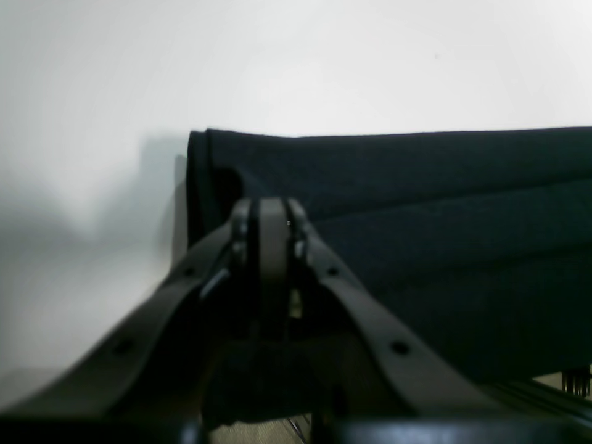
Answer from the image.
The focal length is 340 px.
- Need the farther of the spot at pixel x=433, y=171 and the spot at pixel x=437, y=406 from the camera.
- the spot at pixel x=433, y=171
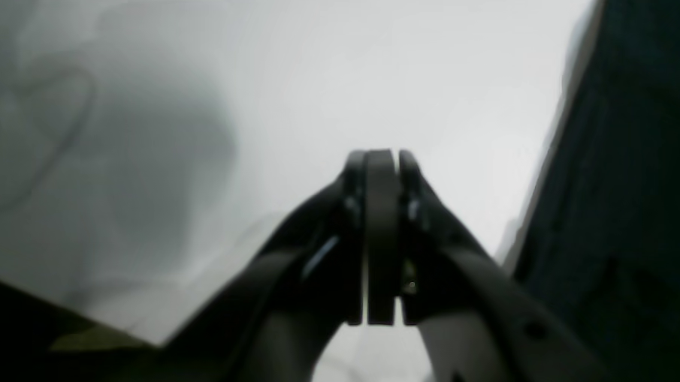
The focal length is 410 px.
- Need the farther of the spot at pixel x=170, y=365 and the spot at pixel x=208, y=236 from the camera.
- the spot at pixel x=208, y=236
